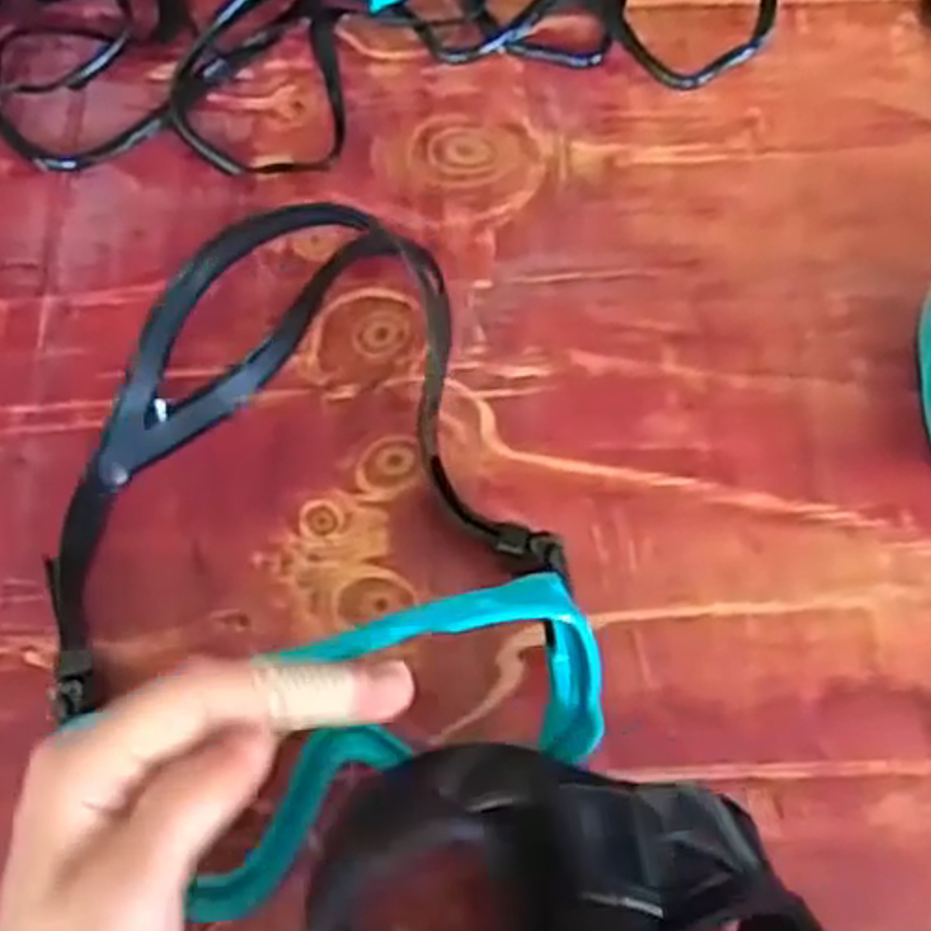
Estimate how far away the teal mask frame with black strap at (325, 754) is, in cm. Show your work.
Edges: (328, 205), (572, 765)
Real span ≈ 20.7 cm
Apparent span = √((572 - 328)² + (765 - 205)²) = 611 px
Focal length ≈ 1160 px
Depth = focal length · real span / apparent span = 1160 · 20.7 / 611 = 39.3 cm
